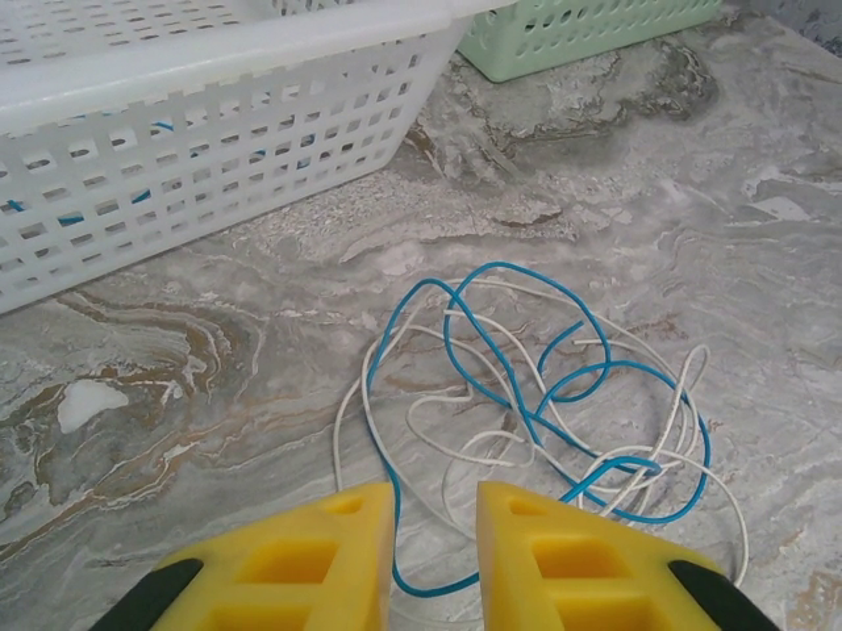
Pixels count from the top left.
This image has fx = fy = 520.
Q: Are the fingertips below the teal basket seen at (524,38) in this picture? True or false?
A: True.
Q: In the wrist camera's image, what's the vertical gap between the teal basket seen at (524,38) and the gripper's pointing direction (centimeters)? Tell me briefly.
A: Estimate: 9 cm up.
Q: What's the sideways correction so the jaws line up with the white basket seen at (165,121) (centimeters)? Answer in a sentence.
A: It comes to 8 cm left.
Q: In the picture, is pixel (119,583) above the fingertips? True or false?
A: False.
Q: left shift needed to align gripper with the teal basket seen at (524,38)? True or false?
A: False
